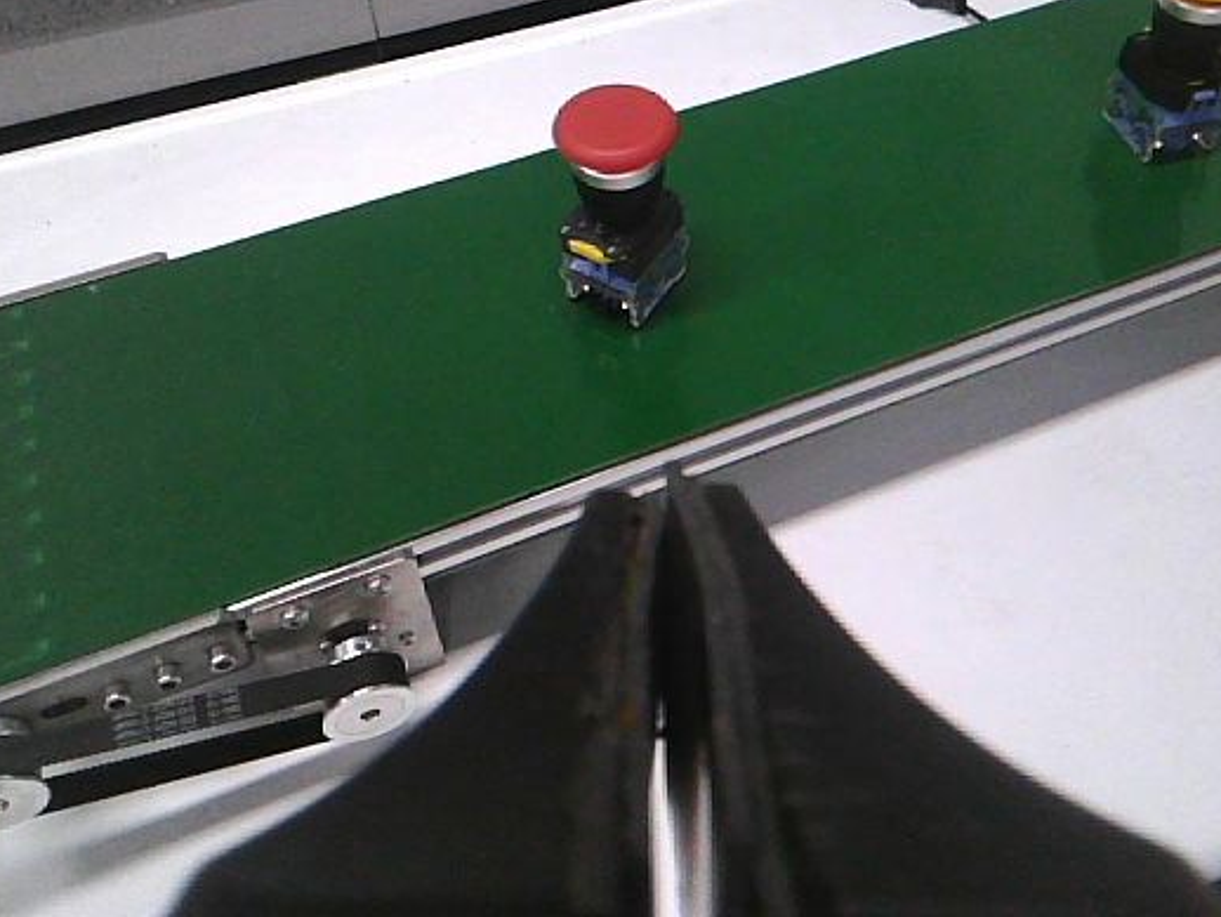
Seen from the reverse side of a transparent slide of this photo, which side of the green conveyor belt at (208, 427) is the red button at (611, 128) on: left or right? Answer: left
Of the red button at (611, 128) and the green conveyor belt at (208, 427), how many sit further right in the photo than the green conveyor belt at (208, 427): none or one? Answer: one
In pixel coordinates where y counts downward from the top row, which of the red button at (611, 128) or the green conveyor belt at (208, 427) has the larger y value? Answer: the green conveyor belt
